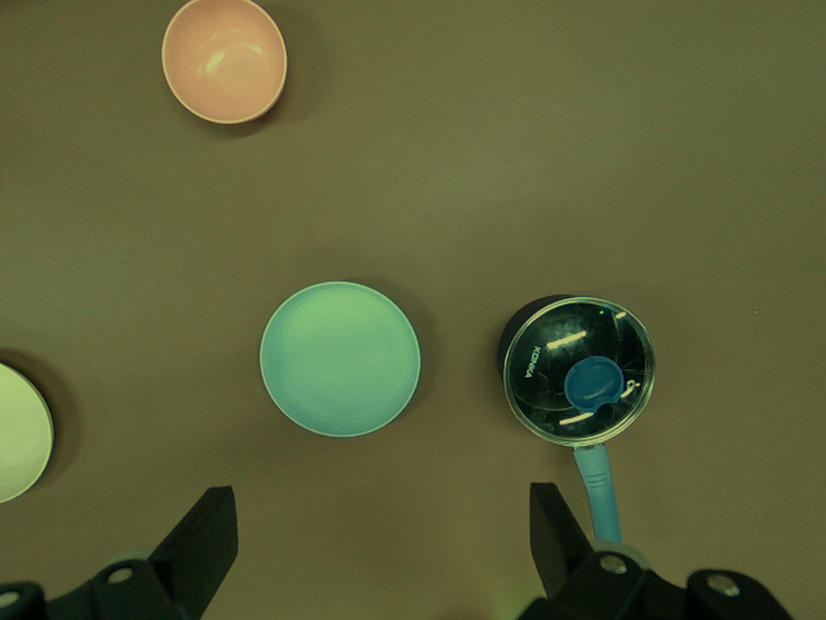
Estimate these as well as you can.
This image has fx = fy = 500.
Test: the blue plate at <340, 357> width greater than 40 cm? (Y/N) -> N
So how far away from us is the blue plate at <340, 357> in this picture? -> Roughly 64.4 cm from the viewpoint.
